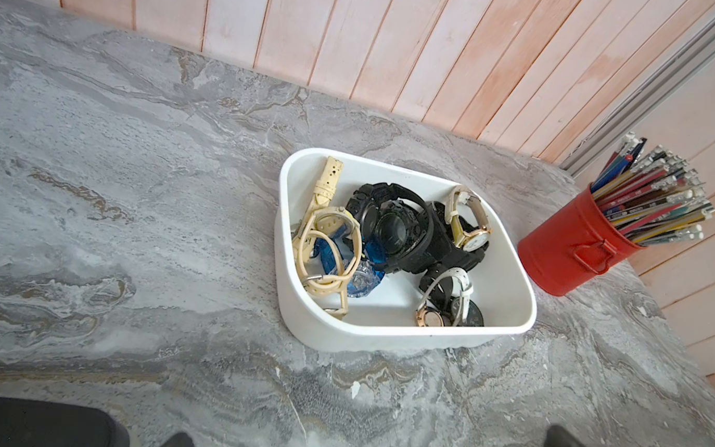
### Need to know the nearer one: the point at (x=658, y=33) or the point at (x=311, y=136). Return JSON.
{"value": "point at (x=311, y=136)"}

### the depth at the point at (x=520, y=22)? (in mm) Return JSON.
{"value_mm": 508}

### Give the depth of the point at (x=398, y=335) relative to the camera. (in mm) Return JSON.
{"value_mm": 233}

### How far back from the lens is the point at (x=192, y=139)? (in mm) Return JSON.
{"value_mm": 342}

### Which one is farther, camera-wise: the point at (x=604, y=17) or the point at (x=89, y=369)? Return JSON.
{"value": "point at (x=604, y=17)"}

